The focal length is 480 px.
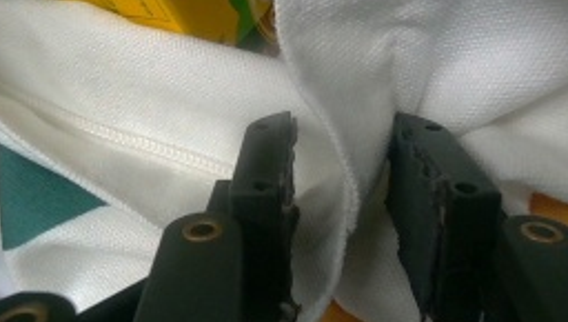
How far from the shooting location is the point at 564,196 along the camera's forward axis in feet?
0.312

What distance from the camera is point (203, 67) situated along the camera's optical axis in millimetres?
118

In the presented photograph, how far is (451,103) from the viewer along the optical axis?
8.9 cm

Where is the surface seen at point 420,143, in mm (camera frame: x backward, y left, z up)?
(-80, -23, 3)

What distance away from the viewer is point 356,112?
0.086 meters

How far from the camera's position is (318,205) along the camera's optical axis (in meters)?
0.096

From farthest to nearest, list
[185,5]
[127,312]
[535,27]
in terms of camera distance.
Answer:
1. [185,5]
2. [535,27]
3. [127,312]

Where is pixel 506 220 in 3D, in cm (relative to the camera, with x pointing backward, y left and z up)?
(-6.6, -3.1, -0.8)

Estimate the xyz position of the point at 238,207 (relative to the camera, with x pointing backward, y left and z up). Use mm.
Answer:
(-68, 6, -6)

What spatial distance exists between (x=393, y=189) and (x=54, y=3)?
0.098 m

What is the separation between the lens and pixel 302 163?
0.331ft

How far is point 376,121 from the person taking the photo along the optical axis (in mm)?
85

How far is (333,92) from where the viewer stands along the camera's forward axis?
3.18 inches

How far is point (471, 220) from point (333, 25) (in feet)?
0.129

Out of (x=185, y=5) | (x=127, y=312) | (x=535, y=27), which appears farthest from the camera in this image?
(x=185, y=5)

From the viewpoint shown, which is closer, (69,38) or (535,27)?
(535,27)

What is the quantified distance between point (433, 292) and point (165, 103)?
0.076m

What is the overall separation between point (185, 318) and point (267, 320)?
0.026 m

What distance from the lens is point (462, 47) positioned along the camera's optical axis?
91 millimetres

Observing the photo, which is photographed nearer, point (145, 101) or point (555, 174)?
point (555, 174)

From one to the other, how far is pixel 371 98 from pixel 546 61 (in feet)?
0.109

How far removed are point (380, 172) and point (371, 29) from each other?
0.027 metres

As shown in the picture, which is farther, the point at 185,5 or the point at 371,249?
the point at 185,5
